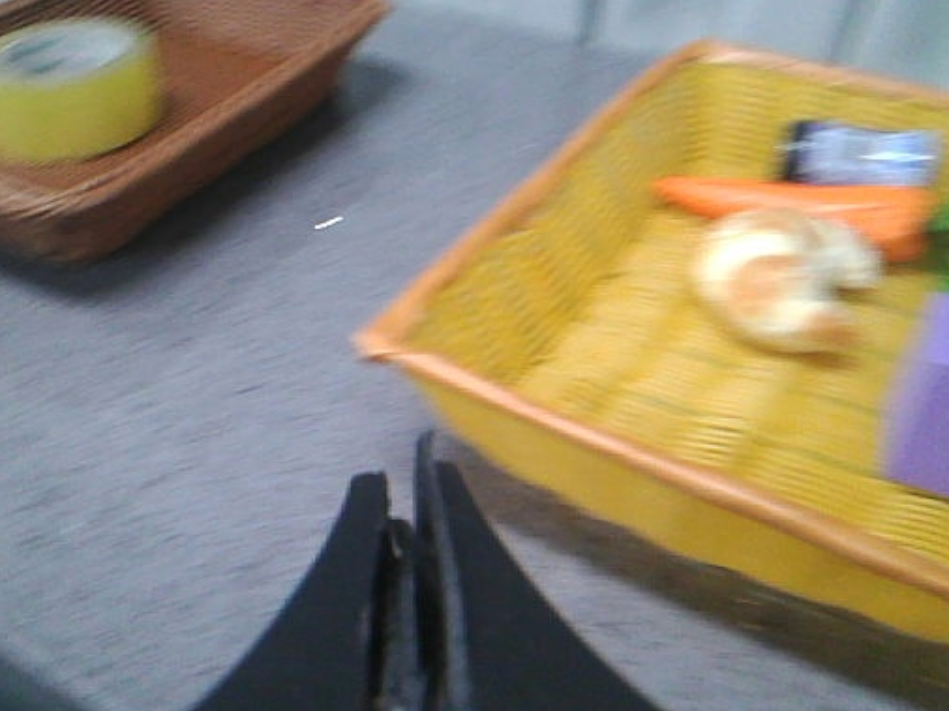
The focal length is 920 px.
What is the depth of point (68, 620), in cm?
34.4
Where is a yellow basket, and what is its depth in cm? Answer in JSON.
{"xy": [557, 338], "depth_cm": 45.3}
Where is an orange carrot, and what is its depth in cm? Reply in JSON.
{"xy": [888, 214], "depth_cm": 48.8}
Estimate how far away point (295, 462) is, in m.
0.41
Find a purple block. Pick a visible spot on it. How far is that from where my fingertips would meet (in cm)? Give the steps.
Where the fingertips would meet: at (415, 541), depth: about 11.7 cm
Purple block: at (942, 423), depth: about 35.7 cm
Ahead = object depth - fingertip depth = 35.7 - 11.7 = 24.0 cm
Right of the fingertips: about 20.8 cm
Down from the fingertips: about 2.0 cm
Distance = sqrt(ahead^2 + right^2 + down^2) = sqrt(24.0^2 + 20.8^2 + 2.0^2) = 31.8 cm
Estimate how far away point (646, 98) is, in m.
0.55
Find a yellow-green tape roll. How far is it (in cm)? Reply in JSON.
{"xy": [66, 89], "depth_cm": 55.9}
